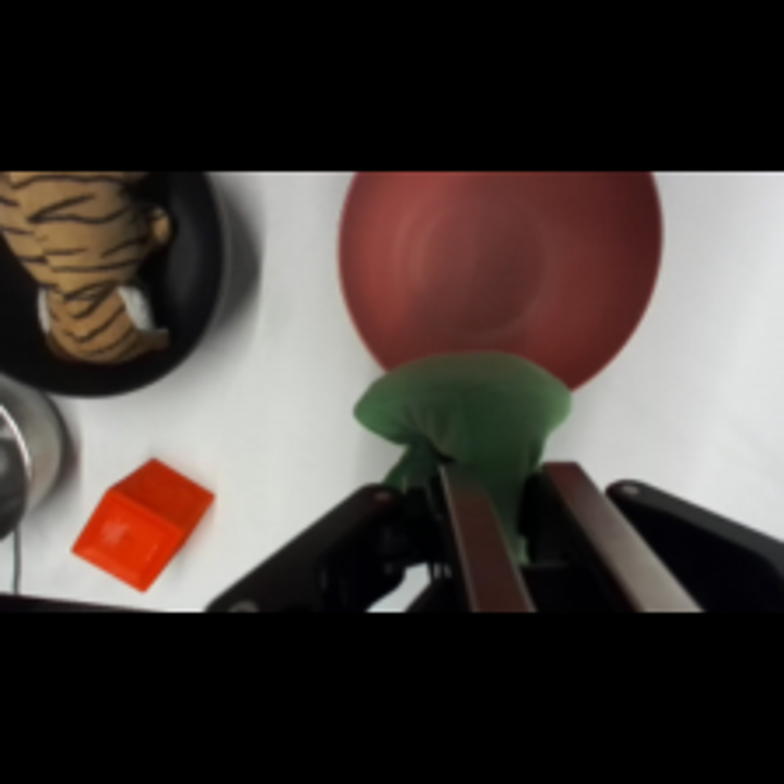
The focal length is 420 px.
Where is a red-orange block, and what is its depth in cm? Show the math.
Pixel: (138, 530)
Endpoints: (102, 499), (180, 546)
Apparent size = sqrt((180 - 102)**2 + (546 - 499)**2) = 91 px
True size ~ 5.7 cm
Distance from the camera = focal length * true size / apparent size = 420 * 5.7 / 91 = 26.3 cm
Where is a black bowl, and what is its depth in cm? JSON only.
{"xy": [187, 285], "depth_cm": 29.0}
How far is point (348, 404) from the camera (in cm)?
31.1
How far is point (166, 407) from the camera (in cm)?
31.2
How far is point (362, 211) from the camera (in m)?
0.24
